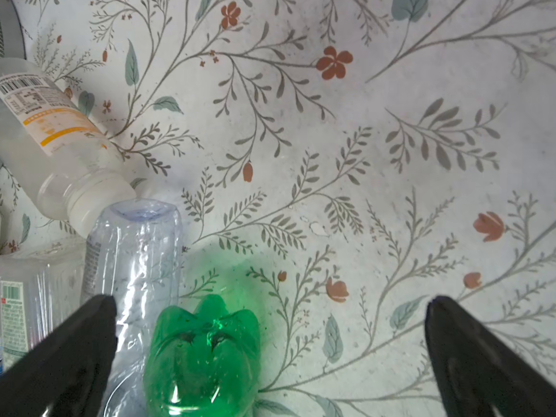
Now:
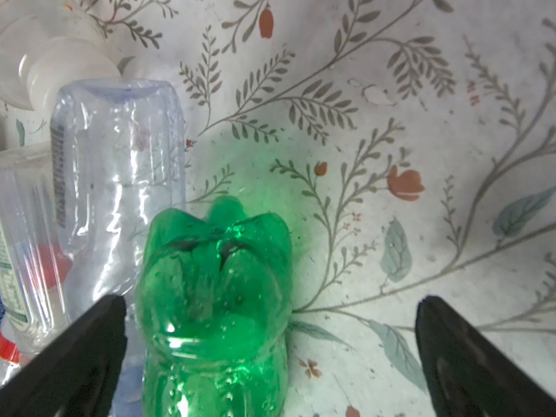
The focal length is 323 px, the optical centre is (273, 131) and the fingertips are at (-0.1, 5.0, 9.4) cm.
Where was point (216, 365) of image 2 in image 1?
out of view
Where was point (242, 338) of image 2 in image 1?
[223, 408]
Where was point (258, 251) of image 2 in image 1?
[236, 339]
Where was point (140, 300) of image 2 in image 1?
[148, 378]
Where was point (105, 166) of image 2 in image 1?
[128, 274]
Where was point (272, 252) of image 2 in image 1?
[246, 341]
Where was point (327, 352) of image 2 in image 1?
out of view
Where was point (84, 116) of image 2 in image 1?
[118, 237]
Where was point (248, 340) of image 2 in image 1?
[227, 410]
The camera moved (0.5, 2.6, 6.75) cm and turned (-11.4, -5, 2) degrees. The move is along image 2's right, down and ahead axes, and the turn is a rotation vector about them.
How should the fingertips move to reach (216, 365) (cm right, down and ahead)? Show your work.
In image 1: out of view, so can't triangulate
Depth ~ 10.6 cm
Right of the camera ~ -1.9 cm
Down from the camera ~ 7.2 cm
From the fingertips = (right, down, depth) - fingertips = (-1.9, 7.2, 10.6) - (-0.1, 5.0, 9.4) = (-1.8, 2.2, 1.2) cm
Between the fingers? no
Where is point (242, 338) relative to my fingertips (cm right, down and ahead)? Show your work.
In image 1: (223, 408)
Lens distortion: small, but non-square pixels can throw off triangulation
Depth ~ 10.5 cm
Right of the camera ~ -1.0 cm
Down from the camera ~ 6.3 cm
From the fingertips = (right, down, depth) - fingertips = (-1.0, 6.3, 10.5) - (-0.1, 5.0, 9.4) = (-0.9, 1.3, 1.1) cm
Between the fingers? maybe
